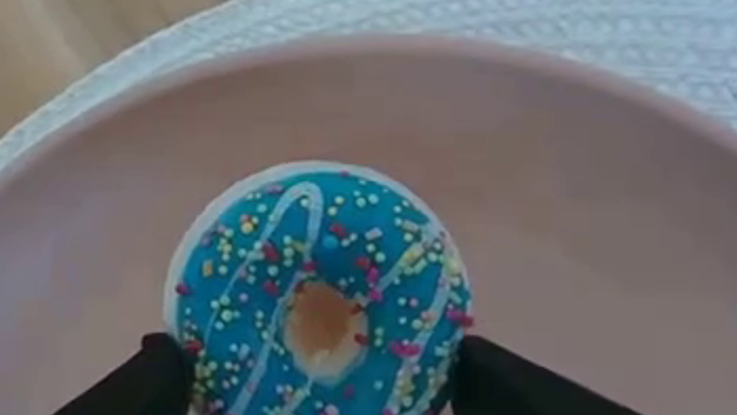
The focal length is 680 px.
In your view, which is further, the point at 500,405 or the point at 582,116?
the point at 582,116

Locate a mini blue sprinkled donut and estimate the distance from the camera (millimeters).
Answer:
(316, 323), 100 millimeters

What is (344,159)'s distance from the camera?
0.398 ft

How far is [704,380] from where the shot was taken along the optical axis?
122 mm

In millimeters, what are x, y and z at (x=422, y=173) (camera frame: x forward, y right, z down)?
(122, 9, -6)

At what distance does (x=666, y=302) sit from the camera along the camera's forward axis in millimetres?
123

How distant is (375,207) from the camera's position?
0.334 feet

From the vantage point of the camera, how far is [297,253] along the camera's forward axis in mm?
100

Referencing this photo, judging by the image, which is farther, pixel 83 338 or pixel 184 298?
pixel 83 338

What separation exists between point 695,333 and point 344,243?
63 mm

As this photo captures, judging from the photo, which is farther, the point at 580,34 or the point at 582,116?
the point at 580,34

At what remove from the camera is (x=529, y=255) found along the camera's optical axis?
0.125 meters

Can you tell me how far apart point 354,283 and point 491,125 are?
3.8 centimetres

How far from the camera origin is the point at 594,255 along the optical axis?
124 mm

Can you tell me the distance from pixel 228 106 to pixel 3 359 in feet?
0.206

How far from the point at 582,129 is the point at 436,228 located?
0.101 ft

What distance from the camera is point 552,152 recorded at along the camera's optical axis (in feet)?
0.391

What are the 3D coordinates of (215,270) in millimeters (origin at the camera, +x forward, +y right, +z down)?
(98, -23, 9)
